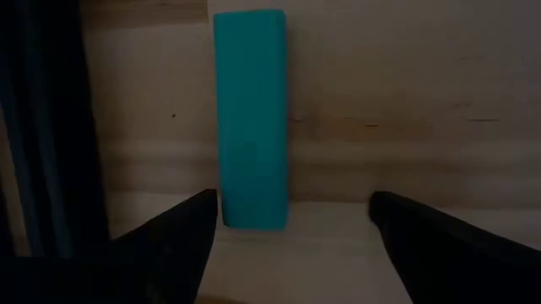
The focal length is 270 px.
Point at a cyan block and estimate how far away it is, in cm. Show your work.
Pixel: (250, 118)
Edge pixels: (217, 121), (286, 119)
Apparent size = sqrt((286 - 217)^2 + (121 - 119)^2) = 69 px
True size: about 2.3 cm
Distance = focal length * true size / apparent size = 270 * 2.3 / 69 = 9.0 cm
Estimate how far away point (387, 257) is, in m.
0.103
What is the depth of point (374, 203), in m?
0.101
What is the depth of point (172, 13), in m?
0.097
